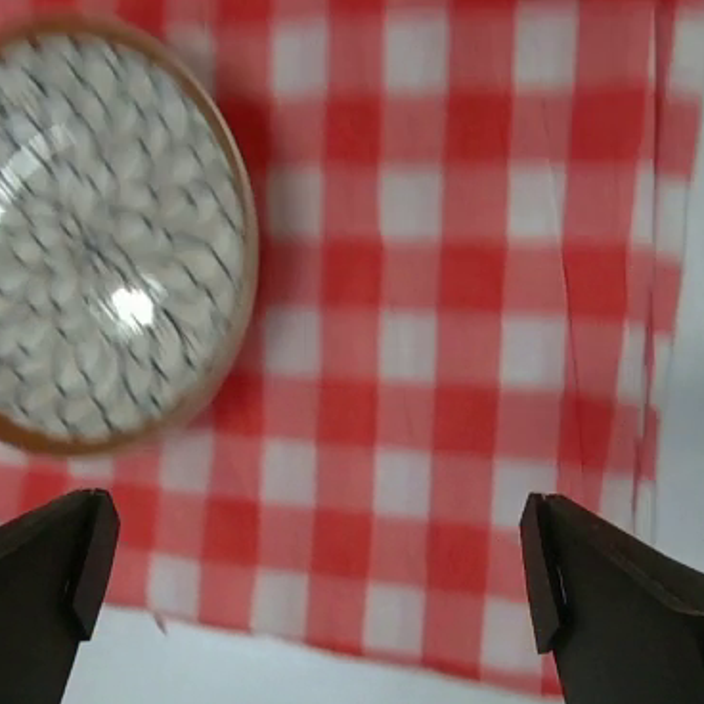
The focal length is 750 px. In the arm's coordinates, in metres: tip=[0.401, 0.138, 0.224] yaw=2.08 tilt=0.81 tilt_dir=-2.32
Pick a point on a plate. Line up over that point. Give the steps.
Plate: pixel (69, 238)
Going straight down, the gripper lands at: (469, 407)
Offset right in the image ≈ -0.204 m
Offset up in the image ≈ 0.080 m
Image right, in the arm's axes = (cos(yaw), sin(yaw)) = (cos(2.08), sin(2.08)) = (-0.487, 0.873)
Image up, in the arm's axes = (-sin(yaw), cos(yaw)) = (-0.873, -0.487)
Move = offset right × image right + offset up × image up = -0.204 × (-0.487, 0.873) + 0.080 × (-0.873, -0.487) = (0.030, -0.217) m
Target = tip + move = (0.401, 0.138) + (0.030, -0.217) = (0.431, -0.079) m
Distance to move = √(0.030² + (-0.217)²) = 0.219 m
Lined up already (within 0.02 m)? 0.219 ≥ 0.02, so no
